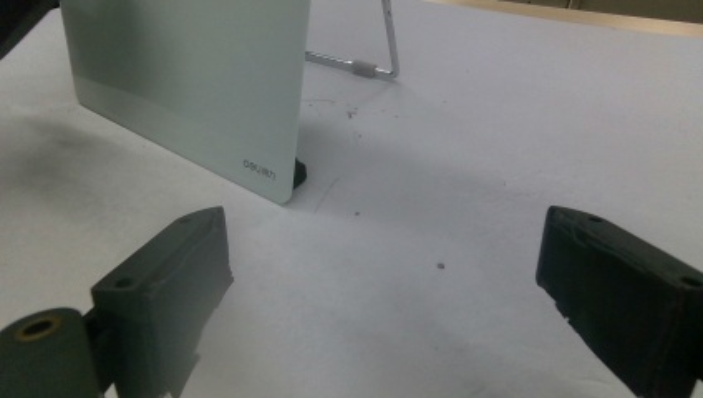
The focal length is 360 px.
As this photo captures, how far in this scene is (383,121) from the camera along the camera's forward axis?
0.753 ft

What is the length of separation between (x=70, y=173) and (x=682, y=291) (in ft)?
0.880

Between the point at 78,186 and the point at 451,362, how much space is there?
0.696 feet

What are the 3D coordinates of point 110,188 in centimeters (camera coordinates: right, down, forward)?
(-13.3, -0.6, 19.8)

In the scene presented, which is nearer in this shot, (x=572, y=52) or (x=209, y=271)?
(x=209, y=271)

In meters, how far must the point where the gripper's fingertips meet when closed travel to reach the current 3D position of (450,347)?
0.054

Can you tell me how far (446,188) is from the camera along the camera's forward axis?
0.600ft

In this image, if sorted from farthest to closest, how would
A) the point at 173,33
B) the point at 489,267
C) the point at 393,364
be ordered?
the point at 173,33
the point at 489,267
the point at 393,364

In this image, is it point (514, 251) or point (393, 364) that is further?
point (514, 251)

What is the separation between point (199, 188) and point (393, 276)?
11.5 centimetres

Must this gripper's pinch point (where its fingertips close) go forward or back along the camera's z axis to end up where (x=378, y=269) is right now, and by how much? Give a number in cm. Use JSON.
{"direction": "forward", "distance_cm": 3.8}

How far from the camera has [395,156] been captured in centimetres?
20.4

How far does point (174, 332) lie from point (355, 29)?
344 millimetres

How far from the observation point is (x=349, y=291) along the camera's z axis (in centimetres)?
14.4

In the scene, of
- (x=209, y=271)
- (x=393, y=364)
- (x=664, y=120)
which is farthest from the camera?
(x=664, y=120)

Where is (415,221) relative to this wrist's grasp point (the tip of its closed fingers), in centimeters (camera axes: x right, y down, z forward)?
(2.1, 0.4, 5.5)

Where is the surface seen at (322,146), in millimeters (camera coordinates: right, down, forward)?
(-17, -31, 214)

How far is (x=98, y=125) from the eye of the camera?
246 millimetres

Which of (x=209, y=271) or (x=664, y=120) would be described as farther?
(x=664, y=120)

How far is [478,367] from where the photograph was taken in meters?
0.120

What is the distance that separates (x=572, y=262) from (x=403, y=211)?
9.3 centimetres

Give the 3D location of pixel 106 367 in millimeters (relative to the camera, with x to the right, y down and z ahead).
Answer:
(-41, 29, 61)

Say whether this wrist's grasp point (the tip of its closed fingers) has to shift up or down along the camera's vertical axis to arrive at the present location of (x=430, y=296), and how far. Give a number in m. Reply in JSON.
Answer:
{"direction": "down", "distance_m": 0.031}

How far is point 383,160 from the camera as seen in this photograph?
0.202 metres

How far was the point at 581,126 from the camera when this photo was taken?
0.706 ft

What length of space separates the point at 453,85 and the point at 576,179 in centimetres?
11.3

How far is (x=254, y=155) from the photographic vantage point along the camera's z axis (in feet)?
0.586
